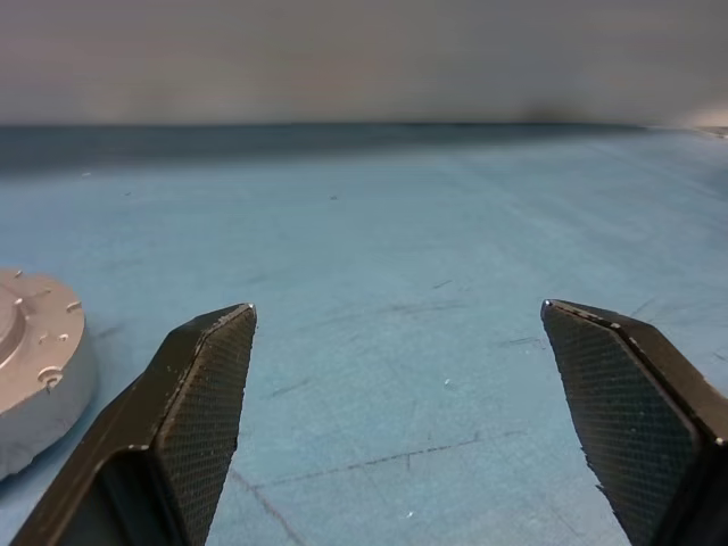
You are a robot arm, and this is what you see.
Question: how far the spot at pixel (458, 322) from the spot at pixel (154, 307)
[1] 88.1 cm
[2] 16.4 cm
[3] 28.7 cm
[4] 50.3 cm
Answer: 2

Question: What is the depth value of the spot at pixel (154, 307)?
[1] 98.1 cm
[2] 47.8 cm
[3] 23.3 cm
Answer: 3

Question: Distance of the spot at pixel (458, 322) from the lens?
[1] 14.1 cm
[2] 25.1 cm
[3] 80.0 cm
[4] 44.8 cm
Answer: 2

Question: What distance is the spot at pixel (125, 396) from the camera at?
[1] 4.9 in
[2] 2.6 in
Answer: 2

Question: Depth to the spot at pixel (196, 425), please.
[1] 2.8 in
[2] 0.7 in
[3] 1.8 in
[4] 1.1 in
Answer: 1

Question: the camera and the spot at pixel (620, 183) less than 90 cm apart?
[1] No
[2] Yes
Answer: 2

